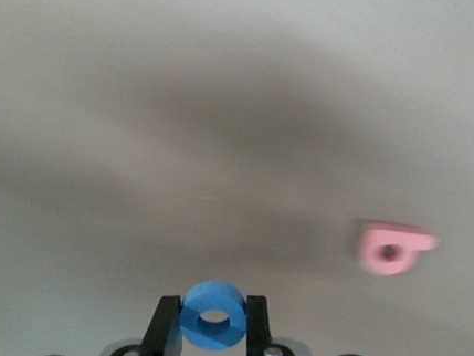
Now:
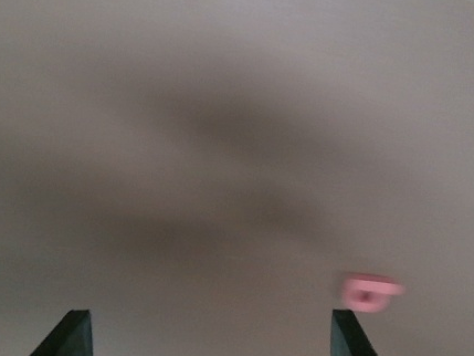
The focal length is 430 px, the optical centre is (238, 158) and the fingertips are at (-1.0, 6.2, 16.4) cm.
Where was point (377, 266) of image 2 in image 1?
[406, 213]
